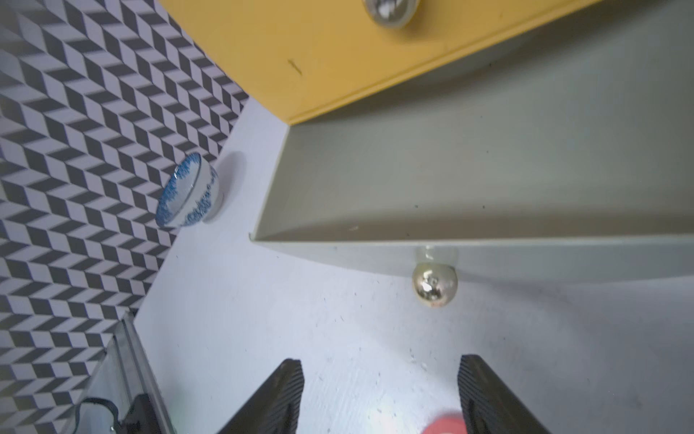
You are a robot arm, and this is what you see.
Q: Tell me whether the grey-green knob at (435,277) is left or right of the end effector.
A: right
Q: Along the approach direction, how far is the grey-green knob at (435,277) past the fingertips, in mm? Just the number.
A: 24
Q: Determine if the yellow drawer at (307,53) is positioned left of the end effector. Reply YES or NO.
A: YES.
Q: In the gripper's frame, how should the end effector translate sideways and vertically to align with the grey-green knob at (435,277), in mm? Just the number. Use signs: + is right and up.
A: [27, 21]
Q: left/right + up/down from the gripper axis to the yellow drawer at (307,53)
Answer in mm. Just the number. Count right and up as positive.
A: [-32, 105]
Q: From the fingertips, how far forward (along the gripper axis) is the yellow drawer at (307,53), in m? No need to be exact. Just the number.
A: 0.08
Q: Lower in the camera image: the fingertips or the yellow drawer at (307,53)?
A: The fingertips.
